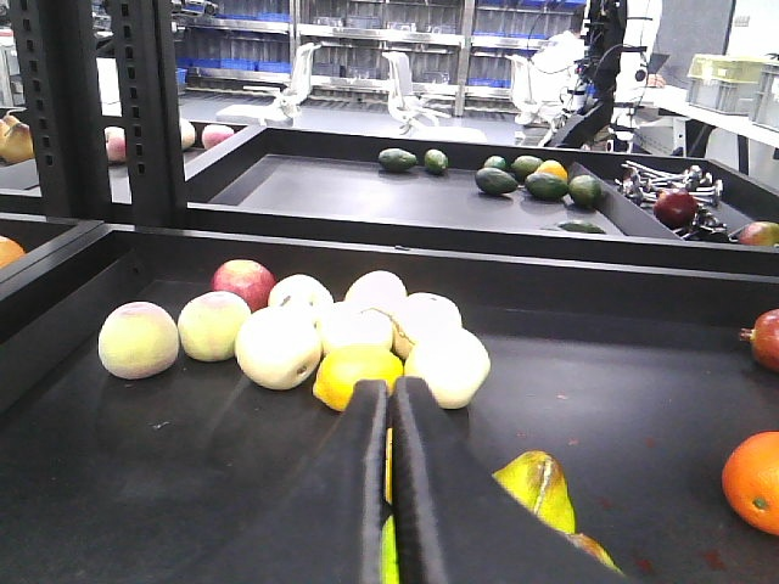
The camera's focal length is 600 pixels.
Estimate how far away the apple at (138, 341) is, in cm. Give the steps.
Actual size ≈ 7.7 cm
Edges: (138, 302), (138, 377)
Apparent size = 377 − 302 = 75 px
Depth = focal length × actual size ÷ apparent size = 600 × 7.7 ÷ 75 = 61.6 cm
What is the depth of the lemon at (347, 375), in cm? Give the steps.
Actual size ≈ 8.6 cm
Edges: (312, 390), (394, 356)
Apparent size = √((394 − 312)² + (390 − 356)²) = 89 px
Depth = focal length × actual size ÷ apparent size = 600 × 8.6 ÷ 89 = 58.0 cm
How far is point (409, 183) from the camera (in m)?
1.424
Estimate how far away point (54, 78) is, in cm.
80.7
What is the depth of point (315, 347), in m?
0.616
